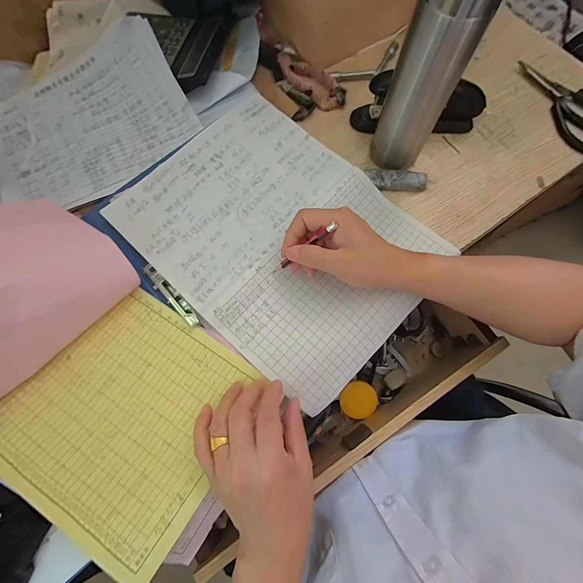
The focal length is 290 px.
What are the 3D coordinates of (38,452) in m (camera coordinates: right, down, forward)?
(-0.228, 0.145, 0.265)

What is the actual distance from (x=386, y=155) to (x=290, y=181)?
0.13 m

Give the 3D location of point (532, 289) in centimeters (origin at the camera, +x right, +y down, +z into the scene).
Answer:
(23.3, -0.2, 28.3)

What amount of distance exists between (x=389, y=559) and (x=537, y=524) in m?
0.10

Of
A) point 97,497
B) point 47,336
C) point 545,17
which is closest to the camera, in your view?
point 97,497

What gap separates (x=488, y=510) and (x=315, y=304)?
0.22m

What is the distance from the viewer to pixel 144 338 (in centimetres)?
31.1

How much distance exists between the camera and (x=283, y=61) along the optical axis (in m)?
0.43

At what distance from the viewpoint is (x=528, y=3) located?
0.85 metres

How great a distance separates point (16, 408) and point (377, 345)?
368mm

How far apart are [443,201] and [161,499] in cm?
44.9

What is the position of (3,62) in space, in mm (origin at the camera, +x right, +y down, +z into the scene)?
(-416, -331, 424)

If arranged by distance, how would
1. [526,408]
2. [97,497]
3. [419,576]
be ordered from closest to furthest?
[419,576], [97,497], [526,408]

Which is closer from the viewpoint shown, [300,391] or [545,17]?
[300,391]

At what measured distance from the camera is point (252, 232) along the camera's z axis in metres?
0.35

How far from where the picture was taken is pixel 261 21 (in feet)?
1.50

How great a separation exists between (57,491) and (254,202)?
34.1 cm

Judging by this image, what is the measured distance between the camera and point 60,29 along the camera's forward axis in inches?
16.45

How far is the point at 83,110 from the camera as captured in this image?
0.39 metres

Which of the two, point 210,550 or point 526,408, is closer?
point 210,550

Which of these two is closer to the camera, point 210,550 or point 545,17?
point 210,550

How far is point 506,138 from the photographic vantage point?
40.5cm

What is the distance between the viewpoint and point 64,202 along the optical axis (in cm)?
34.8
